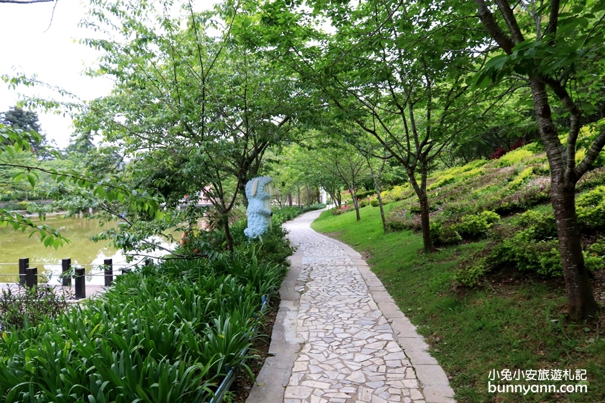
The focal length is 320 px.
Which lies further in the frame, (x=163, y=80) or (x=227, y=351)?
(x=163, y=80)

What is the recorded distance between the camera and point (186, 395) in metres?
2.40

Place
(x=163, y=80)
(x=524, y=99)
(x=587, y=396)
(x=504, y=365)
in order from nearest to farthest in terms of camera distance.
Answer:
(x=587, y=396) → (x=504, y=365) → (x=524, y=99) → (x=163, y=80)

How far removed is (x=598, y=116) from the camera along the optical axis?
1220cm

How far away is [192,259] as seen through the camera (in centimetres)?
537

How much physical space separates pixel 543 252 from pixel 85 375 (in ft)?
15.7

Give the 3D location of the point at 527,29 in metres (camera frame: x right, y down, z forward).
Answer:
(3.07, -2.34, 4.38)

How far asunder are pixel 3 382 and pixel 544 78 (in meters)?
4.74

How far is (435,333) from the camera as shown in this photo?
3.72 metres

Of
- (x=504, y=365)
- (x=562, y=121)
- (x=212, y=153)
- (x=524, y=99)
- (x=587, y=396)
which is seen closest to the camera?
(x=587, y=396)

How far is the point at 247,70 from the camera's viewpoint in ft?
21.0

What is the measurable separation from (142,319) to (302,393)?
164cm

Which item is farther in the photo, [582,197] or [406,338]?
[582,197]

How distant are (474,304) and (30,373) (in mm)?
4392

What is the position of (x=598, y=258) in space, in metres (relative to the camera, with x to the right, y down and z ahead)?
(3.12, 0.61, 3.39)

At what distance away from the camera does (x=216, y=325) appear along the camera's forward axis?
3227mm

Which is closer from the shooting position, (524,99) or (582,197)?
(524,99)

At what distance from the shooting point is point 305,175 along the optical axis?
1952 cm

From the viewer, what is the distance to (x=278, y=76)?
628 centimetres

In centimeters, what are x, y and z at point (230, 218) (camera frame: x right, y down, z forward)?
(-136, 32, 602)

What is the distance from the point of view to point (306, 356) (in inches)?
135

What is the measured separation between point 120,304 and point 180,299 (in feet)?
2.25

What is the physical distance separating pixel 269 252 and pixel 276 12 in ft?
14.5
